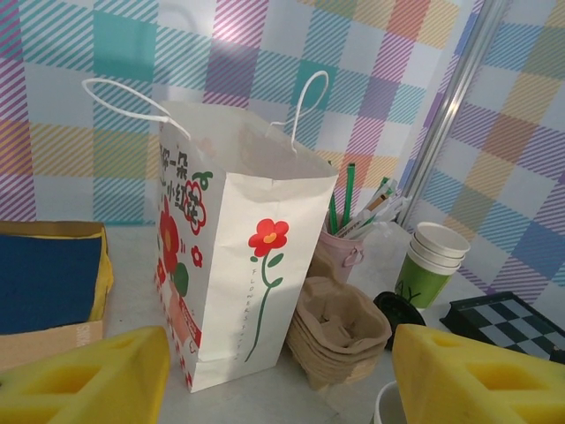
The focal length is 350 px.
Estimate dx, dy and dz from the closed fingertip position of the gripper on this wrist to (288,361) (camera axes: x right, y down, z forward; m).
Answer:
(0.013, 0.159, 0.359)

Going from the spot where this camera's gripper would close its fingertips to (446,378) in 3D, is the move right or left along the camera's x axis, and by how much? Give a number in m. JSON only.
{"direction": "right", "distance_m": 0.031}

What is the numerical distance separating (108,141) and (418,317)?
0.58 metres

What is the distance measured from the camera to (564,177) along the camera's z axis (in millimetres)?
664

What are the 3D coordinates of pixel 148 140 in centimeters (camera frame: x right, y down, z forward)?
(-22.9, -13.0, 61.5)

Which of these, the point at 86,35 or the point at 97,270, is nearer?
the point at 97,270

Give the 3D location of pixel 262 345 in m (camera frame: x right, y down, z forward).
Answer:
(-0.017, 0.151, 0.394)

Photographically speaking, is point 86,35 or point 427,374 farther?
point 86,35

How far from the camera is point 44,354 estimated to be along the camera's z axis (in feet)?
1.17

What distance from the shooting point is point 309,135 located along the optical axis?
0.75 m

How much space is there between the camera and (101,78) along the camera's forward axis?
21.20 inches

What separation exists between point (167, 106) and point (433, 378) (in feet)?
1.33

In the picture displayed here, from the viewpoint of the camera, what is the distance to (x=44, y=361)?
7.1 cm

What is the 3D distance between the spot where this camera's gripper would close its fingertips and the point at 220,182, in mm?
195

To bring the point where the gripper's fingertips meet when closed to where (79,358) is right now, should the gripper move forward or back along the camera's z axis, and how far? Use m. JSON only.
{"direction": "back", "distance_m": 0.021}

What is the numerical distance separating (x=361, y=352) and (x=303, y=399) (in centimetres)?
9.7

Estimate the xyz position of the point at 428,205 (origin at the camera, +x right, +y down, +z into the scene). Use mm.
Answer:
(408, -21, 934)

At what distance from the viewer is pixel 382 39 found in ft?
2.33

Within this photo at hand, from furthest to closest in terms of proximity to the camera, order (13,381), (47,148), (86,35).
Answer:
(47,148)
(86,35)
(13,381)

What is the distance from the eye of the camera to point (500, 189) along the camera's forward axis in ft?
2.52

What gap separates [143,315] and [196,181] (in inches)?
9.96

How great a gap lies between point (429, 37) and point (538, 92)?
250 mm

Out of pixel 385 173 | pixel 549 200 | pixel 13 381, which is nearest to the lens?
pixel 13 381

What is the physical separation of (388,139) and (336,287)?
0.52 meters

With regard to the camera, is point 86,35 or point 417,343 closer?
point 417,343

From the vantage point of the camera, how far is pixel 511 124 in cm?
74.9

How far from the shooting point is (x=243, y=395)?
39.5 centimetres
